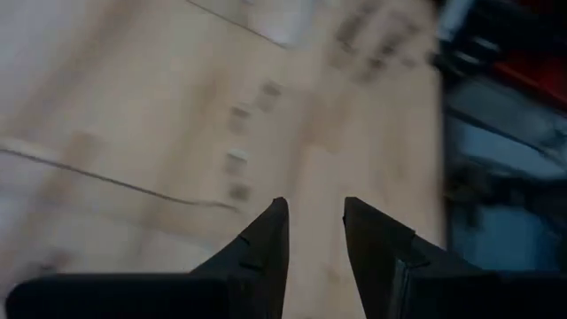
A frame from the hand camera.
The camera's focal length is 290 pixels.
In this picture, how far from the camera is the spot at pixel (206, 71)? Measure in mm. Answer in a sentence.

In this image, the depth of the spot at pixel (206, 71) is roughly 342 mm.

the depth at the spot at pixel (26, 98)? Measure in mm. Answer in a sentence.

Measured from the camera, the spot at pixel (26, 98) is 267 mm away.

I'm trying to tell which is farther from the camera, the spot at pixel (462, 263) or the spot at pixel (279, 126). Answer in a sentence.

In this photo, of the spot at pixel (462, 263) and the spot at pixel (279, 126), the more distant one is the spot at pixel (279, 126).

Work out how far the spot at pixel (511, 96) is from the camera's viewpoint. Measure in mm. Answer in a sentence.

In this image, the depth of the spot at pixel (511, 96) is roughly 1786 mm.

